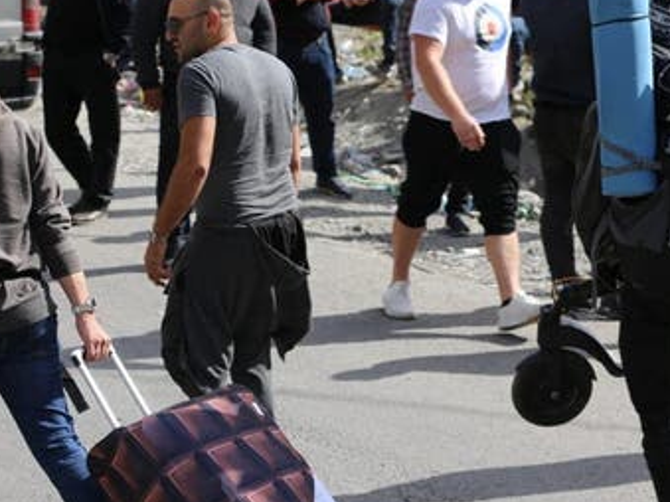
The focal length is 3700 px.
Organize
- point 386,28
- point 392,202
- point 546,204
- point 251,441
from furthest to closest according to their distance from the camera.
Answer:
point 386,28 > point 392,202 > point 546,204 > point 251,441

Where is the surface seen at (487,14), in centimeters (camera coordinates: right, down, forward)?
(63, -98, 1546)

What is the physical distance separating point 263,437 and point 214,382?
69.1 inches

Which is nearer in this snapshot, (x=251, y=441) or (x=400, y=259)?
(x=251, y=441)

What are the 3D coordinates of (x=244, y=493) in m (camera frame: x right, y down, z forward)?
(-0.22, 0.58, 8.89)

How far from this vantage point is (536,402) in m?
11.1

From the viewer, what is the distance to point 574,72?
15112mm

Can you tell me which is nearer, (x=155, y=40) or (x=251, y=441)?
(x=251, y=441)

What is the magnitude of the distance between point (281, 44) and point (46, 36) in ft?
4.38

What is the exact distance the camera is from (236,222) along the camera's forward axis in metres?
11.0

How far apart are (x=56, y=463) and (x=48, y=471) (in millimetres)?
73

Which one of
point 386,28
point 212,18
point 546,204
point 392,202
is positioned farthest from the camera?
point 386,28

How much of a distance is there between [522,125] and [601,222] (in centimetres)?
1284

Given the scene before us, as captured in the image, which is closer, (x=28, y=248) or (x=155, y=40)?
(x=28, y=248)

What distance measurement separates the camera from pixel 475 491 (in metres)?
12.4

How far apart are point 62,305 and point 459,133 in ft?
8.17

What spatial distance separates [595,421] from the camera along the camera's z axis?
13649 millimetres

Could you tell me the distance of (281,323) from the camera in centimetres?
1138

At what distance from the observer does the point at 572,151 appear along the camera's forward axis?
15267mm

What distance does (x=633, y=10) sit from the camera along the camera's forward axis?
390 inches

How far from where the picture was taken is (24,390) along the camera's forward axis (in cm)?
1006

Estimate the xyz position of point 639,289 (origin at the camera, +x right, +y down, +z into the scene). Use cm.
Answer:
(84, 11, 1022)

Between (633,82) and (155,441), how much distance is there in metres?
1.75
